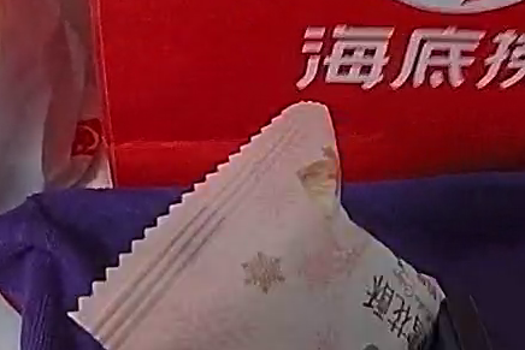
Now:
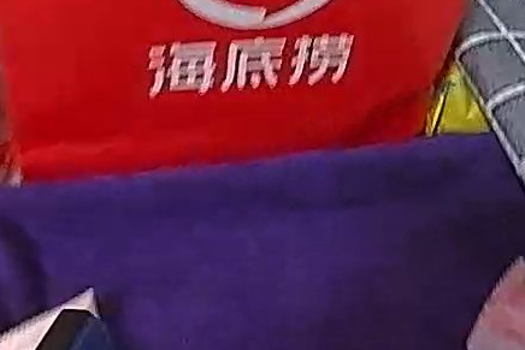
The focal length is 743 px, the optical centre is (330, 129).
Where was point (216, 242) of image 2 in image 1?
hidden
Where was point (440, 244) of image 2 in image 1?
out of view
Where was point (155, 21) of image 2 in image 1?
out of view
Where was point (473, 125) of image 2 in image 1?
out of view
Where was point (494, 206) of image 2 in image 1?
out of view
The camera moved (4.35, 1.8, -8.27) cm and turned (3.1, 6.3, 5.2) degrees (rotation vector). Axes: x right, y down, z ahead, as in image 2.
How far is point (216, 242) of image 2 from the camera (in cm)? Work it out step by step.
In image 1: hidden, so can't triangulate
Depth ~ 36.7 cm
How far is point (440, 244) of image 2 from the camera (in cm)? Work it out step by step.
In image 1: out of view, so can't triangulate
Depth ~ 39.1 cm
